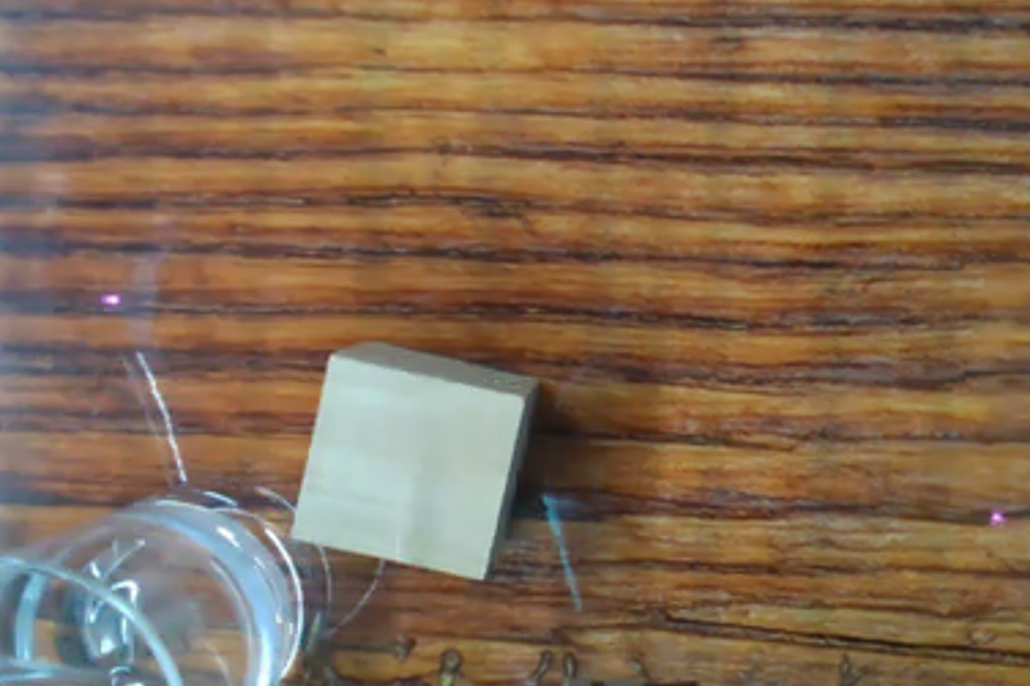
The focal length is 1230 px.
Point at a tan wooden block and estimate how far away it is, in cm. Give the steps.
Location: (424, 414)
Edges: (314, 436), (515, 480)
Apparent size = sqrt((515 - 314)**2 + (480 - 436)**2) = 206 px
True size ~ 6.1 cm
Depth = focal length * true size / apparent size = 1230 * 6.1 / 206 = 36.4 cm
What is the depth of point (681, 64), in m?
0.42
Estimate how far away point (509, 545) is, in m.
0.42
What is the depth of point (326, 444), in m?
0.36
